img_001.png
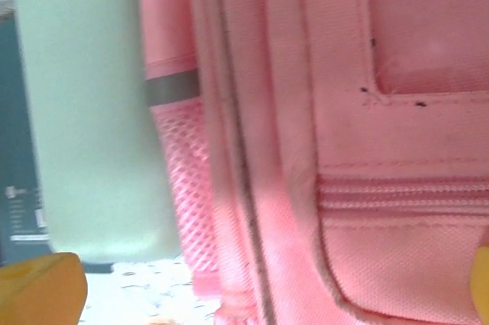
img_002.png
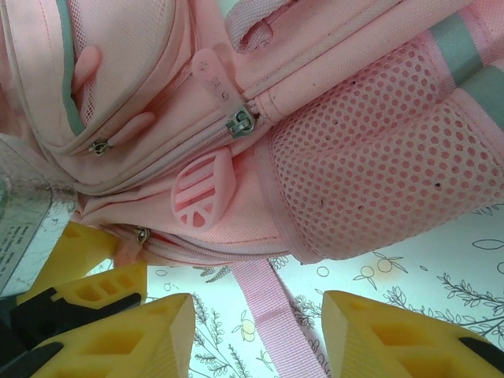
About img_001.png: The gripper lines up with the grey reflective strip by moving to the left.
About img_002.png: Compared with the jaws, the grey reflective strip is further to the right in the image.
